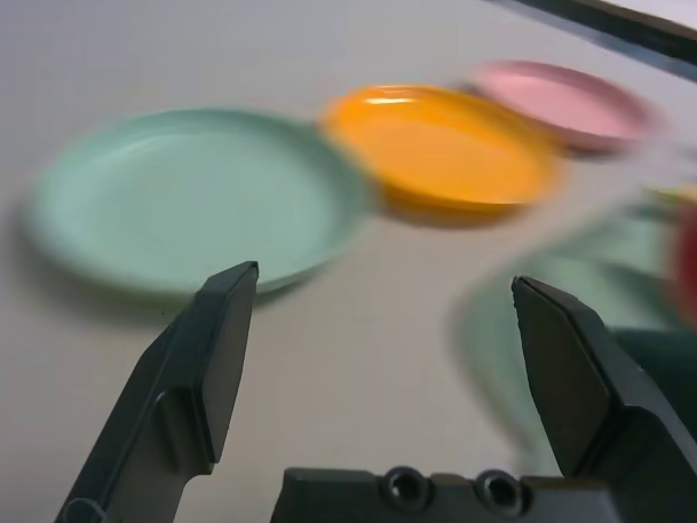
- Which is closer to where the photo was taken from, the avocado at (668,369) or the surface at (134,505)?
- the surface at (134,505)
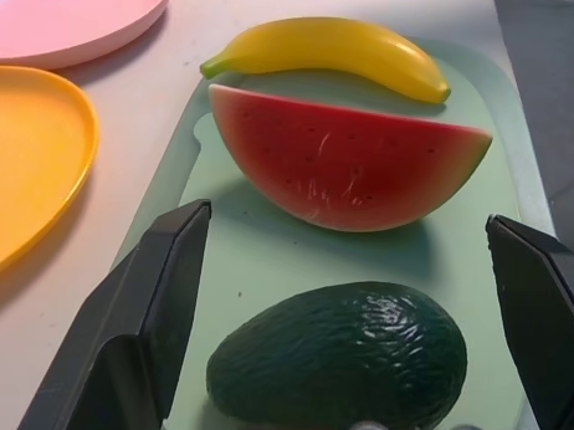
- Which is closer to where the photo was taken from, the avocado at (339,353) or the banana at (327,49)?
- the avocado
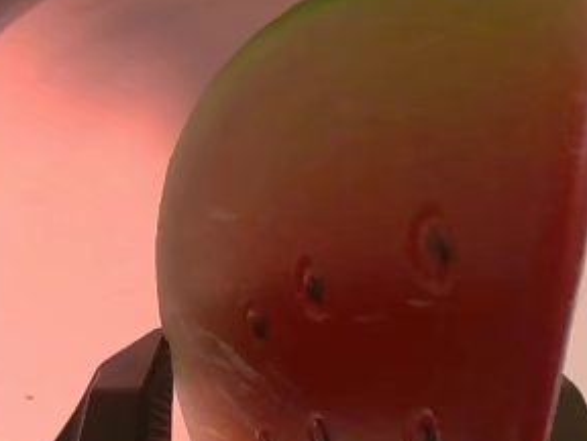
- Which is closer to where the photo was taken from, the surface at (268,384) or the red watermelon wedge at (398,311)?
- the red watermelon wedge at (398,311)
